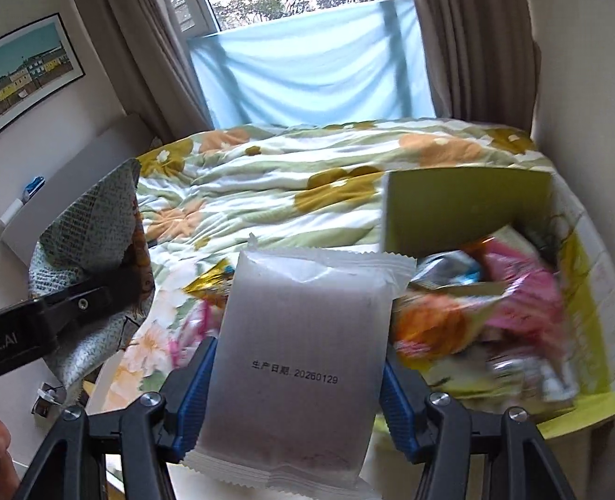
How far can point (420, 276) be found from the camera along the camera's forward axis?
0.874 feet

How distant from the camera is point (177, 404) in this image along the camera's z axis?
0.067m

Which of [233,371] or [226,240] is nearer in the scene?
[233,371]

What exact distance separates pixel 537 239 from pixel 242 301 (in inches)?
14.82

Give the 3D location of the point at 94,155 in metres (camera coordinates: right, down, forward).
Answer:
(-0.996, -0.470, 1.034)

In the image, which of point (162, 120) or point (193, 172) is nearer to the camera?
point (193, 172)

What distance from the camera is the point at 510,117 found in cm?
98.6

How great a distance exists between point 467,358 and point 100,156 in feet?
4.953

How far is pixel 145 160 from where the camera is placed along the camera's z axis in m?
1.091

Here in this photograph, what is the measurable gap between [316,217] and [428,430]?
26.94 inches

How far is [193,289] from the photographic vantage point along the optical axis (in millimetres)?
370

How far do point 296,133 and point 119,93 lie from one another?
109.1cm

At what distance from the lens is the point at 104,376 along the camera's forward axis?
0.334 metres

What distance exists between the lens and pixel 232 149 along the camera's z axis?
1.108 metres

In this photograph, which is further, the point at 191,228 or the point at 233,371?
the point at 191,228

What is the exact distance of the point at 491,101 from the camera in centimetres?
102.5

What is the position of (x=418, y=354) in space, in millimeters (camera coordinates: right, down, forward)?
(82, 75, 189)

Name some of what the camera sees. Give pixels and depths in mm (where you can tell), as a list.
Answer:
- open box [580,305]
- white snack packet [299,348]: 97 mm
- bed [292,175]: 900 mm
